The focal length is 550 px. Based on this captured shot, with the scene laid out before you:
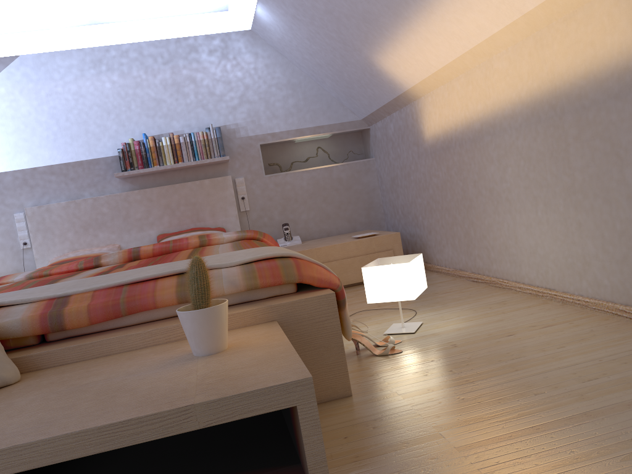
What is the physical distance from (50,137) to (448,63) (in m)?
3.20

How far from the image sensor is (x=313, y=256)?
3.94 meters

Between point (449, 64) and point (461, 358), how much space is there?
182 cm

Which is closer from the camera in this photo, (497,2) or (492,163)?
(497,2)

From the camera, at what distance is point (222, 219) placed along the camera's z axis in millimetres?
4630

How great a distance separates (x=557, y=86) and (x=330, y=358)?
1.54 m

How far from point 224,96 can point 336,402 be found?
137 inches

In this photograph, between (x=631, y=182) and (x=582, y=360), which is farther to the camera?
(x=631, y=182)

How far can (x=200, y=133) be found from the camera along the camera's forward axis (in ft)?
14.7

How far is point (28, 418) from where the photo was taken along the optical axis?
1.21 metres

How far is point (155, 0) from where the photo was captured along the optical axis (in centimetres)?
420

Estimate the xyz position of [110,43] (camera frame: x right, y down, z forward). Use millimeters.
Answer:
(-1690, -1593, 4507)

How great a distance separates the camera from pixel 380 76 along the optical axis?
387 centimetres

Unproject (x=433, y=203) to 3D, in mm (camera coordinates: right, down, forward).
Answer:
(830, -233, 3866)

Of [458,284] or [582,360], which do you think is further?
[458,284]

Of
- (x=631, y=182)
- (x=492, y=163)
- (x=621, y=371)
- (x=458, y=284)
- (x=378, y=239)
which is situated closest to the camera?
(x=621, y=371)

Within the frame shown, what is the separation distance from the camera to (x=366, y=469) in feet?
4.40

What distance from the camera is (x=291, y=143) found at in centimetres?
512

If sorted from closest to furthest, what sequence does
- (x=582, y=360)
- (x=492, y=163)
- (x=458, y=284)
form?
1. (x=582, y=360)
2. (x=492, y=163)
3. (x=458, y=284)

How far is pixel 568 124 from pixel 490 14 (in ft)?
2.09

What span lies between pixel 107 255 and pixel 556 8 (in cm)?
284

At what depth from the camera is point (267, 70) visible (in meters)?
4.76

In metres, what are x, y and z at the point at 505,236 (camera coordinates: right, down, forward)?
(1.04, -0.01, 2.99)
